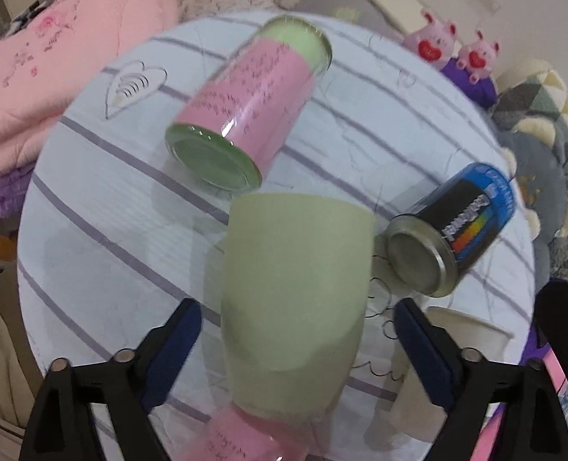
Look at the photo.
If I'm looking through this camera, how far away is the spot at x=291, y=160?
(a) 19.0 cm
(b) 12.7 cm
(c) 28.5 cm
(a)
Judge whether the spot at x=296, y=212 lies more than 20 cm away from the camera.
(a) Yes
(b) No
(b)
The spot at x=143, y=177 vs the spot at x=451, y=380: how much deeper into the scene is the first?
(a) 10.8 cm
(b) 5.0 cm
(a)
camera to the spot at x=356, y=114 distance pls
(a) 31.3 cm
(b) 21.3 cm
(b)
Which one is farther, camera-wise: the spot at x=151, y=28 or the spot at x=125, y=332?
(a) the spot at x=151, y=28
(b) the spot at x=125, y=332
(a)
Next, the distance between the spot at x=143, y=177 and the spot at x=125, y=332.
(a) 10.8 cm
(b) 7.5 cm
(a)
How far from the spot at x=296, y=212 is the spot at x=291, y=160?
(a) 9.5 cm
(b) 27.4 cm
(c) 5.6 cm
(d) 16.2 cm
(a)
